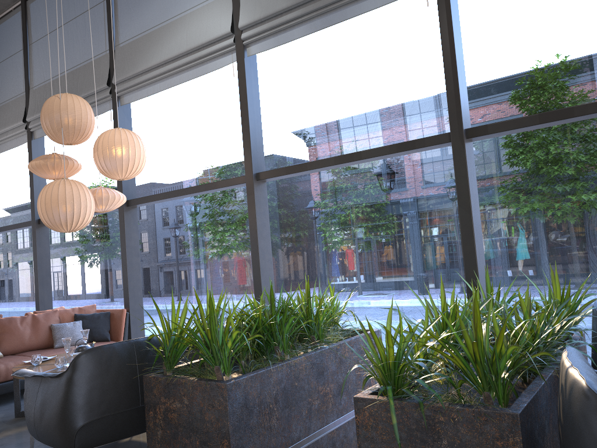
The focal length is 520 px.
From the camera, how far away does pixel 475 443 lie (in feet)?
6.53

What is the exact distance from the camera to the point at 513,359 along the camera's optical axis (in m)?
2.36

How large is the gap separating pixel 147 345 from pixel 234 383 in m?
0.84

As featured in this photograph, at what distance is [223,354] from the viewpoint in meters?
2.79

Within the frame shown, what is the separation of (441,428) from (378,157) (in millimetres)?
2658

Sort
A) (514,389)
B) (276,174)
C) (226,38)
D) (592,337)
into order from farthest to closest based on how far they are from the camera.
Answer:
1. (226,38)
2. (276,174)
3. (592,337)
4. (514,389)

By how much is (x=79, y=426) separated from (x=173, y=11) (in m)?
4.48

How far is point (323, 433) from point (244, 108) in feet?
10.2

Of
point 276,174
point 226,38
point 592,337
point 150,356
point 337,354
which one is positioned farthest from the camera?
point 226,38

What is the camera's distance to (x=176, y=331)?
3.23m

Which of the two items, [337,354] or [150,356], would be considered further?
[337,354]

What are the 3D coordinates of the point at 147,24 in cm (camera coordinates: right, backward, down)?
(-175, -601, -232)

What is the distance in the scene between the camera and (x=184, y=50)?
18.2 ft

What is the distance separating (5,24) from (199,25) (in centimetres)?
444

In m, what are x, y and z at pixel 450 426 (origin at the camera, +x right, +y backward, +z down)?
(0.60, -2.04, 0.80)

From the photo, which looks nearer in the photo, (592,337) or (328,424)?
(592,337)

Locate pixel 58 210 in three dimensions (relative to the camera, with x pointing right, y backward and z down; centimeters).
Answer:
(-203, -437, -11)

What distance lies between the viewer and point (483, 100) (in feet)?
67.0

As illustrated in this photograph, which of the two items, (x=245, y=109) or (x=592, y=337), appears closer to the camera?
(x=592, y=337)

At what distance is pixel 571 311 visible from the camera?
3310mm

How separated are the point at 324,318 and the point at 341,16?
261 cm

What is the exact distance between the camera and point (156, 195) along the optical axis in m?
5.96

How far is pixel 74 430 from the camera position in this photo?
9.85 ft
